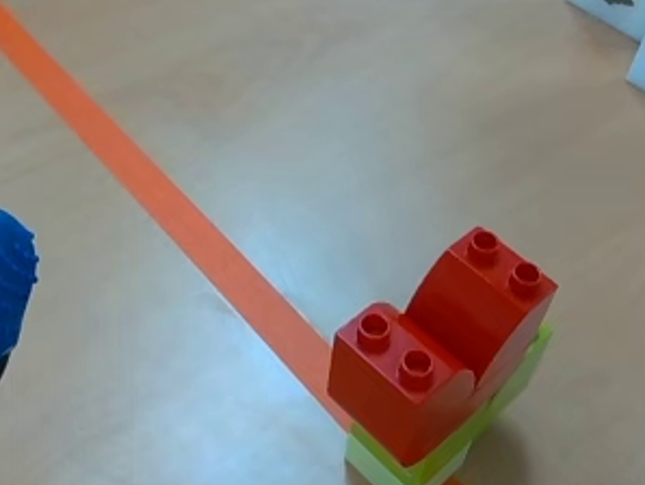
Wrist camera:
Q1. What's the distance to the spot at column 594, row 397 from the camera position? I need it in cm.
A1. 33.6 cm

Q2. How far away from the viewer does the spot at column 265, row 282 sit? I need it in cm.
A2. 36.1 cm

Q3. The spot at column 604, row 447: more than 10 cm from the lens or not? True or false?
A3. true

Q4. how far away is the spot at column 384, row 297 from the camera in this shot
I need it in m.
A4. 0.359 m

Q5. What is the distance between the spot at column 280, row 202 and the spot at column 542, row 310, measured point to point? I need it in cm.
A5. 16.5 cm

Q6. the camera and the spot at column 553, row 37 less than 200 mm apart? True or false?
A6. false

